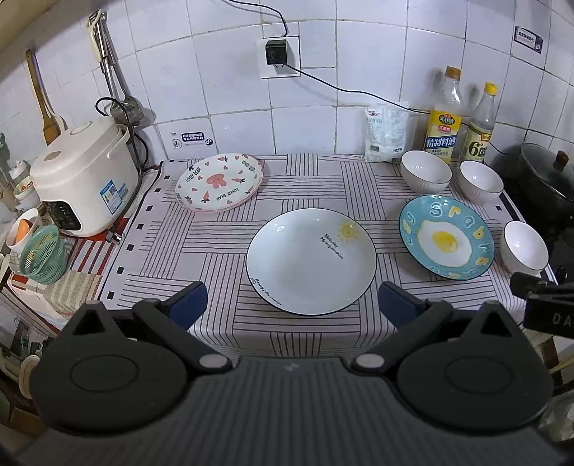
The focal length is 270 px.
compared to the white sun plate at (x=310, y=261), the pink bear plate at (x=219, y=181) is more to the left in this shot.
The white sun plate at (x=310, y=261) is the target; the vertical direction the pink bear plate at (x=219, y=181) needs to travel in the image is down.
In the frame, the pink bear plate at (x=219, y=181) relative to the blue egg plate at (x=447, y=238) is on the left.
